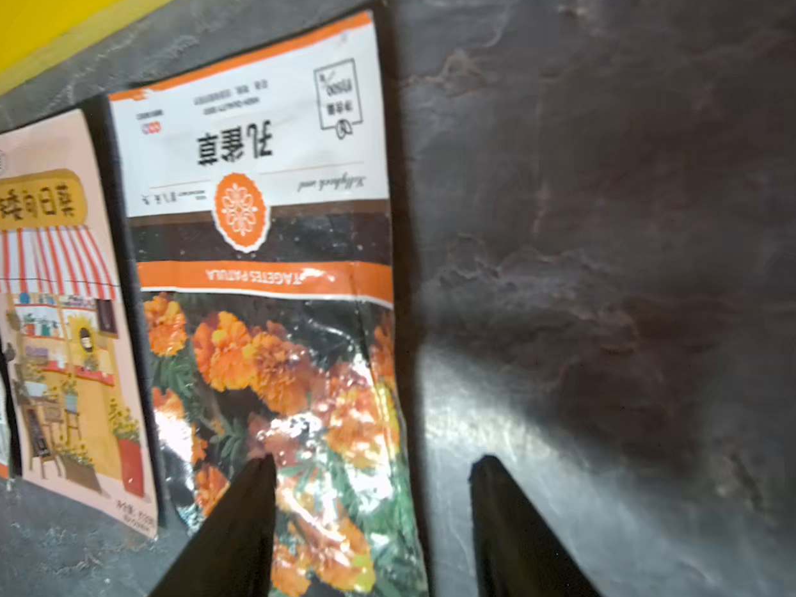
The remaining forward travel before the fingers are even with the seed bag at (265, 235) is 60 mm.
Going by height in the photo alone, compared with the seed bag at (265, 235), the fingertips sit lower.
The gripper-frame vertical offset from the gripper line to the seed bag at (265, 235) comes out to 28 mm up.
